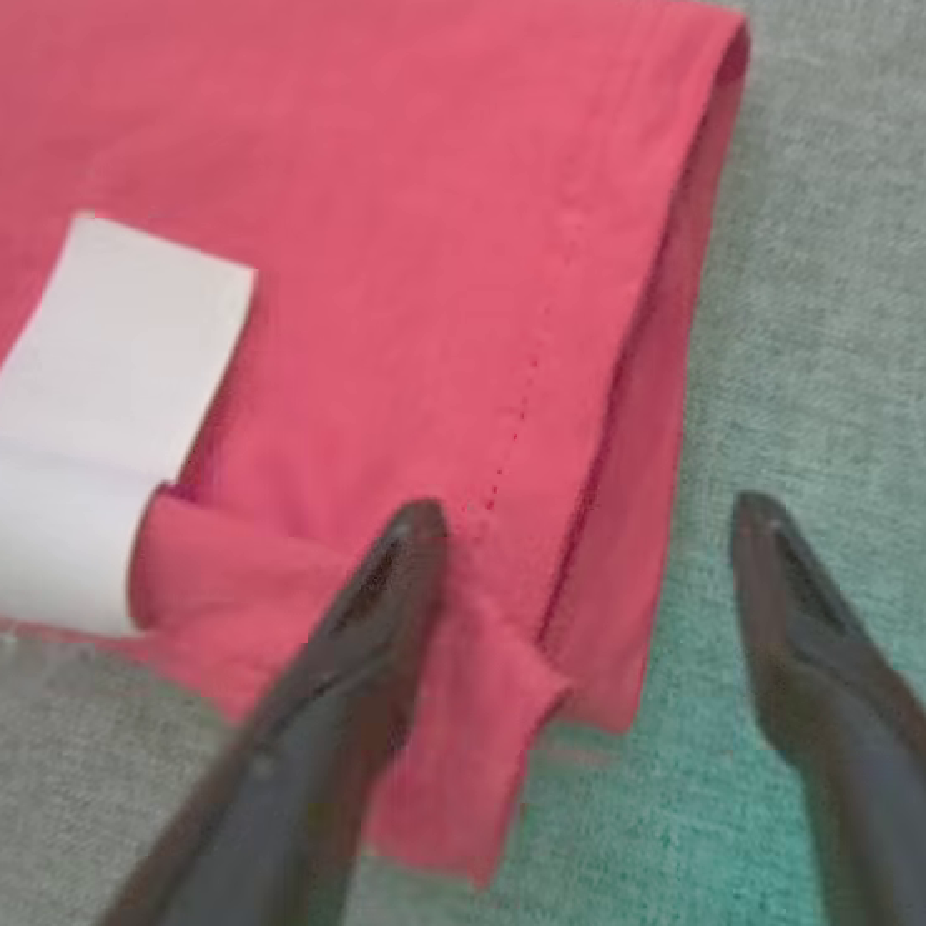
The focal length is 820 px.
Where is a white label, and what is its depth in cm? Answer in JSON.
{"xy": [90, 406], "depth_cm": 11.7}
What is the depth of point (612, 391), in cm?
11.4
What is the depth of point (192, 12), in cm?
13.1
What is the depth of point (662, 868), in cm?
11.2
